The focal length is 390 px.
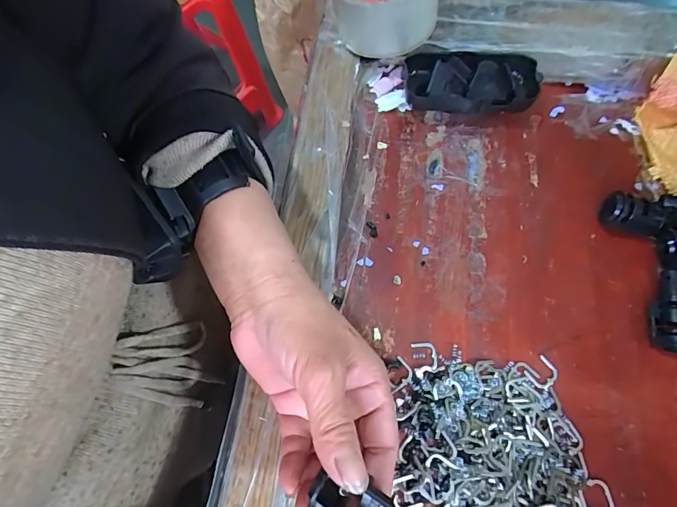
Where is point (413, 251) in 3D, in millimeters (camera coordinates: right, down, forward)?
(57, -2, 296)

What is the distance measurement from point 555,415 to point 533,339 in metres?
0.05

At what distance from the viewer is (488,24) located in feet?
1.11

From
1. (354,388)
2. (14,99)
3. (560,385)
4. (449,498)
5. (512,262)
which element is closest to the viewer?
(14,99)

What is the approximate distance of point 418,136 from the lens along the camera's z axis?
0.34 metres

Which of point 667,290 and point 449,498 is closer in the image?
point 449,498

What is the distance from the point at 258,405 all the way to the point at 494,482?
0.15 metres

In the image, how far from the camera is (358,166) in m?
0.32

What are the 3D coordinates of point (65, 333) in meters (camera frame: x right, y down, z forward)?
(-0.099, 0.029, 0.142)

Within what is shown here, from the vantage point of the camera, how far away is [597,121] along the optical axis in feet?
1.12

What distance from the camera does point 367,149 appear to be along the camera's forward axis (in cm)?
32.5

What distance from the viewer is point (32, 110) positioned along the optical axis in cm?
15.3

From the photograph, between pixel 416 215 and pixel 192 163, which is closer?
pixel 192 163

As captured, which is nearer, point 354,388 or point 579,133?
point 354,388

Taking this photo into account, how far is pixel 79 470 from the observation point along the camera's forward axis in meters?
0.21

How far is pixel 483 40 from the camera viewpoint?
0.34 metres

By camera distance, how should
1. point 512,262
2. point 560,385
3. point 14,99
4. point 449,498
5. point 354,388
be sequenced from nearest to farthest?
1. point 14,99
2. point 354,388
3. point 449,498
4. point 560,385
5. point 512,262

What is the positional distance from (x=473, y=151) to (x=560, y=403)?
0.20 metres

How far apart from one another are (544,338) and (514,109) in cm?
18.8

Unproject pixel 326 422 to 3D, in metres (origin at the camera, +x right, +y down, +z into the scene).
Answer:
(-0.005, 0.074, 0.170)

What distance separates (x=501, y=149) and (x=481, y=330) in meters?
0.16

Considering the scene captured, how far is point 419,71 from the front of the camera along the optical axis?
34.5 cm

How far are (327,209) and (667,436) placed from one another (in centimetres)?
26.5
